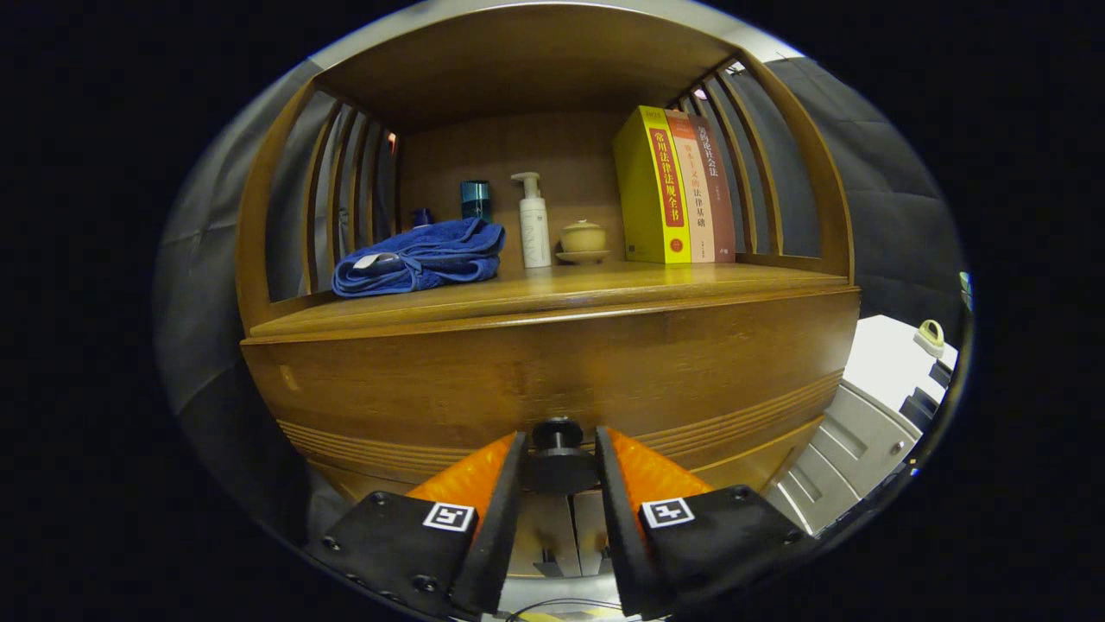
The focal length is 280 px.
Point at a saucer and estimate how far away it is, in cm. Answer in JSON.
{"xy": [589, 256], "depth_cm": 46.6}
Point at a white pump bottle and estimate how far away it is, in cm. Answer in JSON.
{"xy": [535, 217], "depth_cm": 47.4}
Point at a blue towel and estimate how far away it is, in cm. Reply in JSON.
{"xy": [443, 253], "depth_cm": 28.1}
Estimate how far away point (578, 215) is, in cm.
51.2
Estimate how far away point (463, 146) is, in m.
0.445
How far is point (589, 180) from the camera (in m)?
0.489
